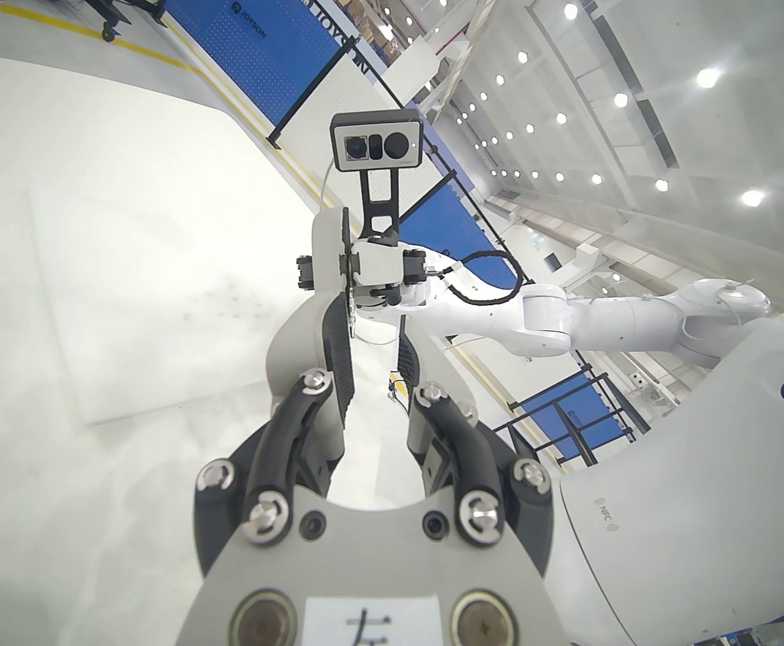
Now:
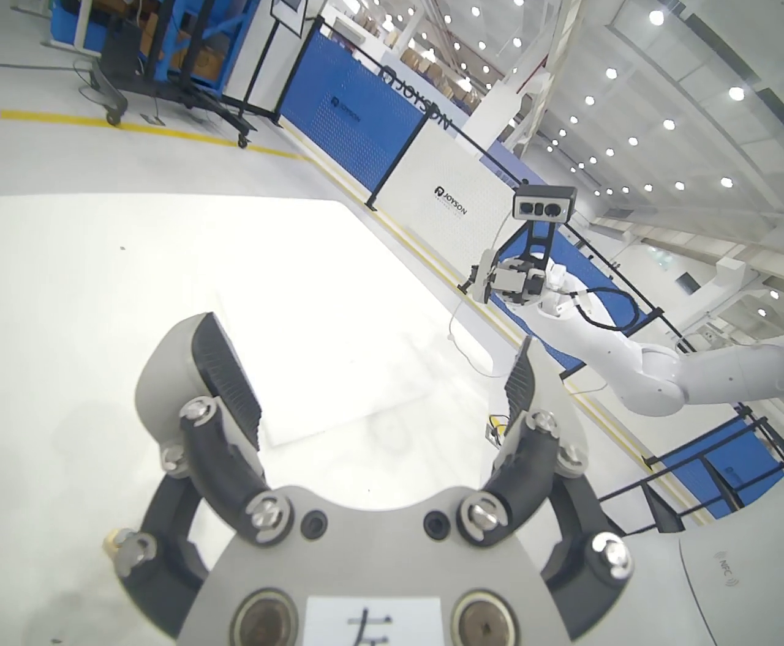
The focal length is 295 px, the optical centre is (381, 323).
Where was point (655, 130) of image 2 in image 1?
[549, 121]
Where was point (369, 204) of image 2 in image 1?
[271, 140]
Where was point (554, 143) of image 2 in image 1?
[463, 116]
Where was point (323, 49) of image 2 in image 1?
out of view
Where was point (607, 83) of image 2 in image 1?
[517, 66]
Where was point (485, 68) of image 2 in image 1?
[408, 20]
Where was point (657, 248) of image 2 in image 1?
[534, 230]
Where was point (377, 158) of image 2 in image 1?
[284, 87]
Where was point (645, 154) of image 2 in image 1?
[537, 142]
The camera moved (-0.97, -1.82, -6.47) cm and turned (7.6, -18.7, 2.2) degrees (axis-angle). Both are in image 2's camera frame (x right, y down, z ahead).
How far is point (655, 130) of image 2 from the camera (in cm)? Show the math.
Same point in image 1: (549, 121)
Lens distortion: too large to triangulate
Depth ≈ 408.0 cm
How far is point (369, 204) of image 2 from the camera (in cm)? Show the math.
Same point in image 1: (271, 140)
Lens distortion: small
Without the rotation = (271, 140) rotated by (-7.6, 18.7, -2.2) degrees = (370, 202)
Disparity in y = 202 - 204 = -2 px, too small to triangulate
Depth ≈ 320.2 cm
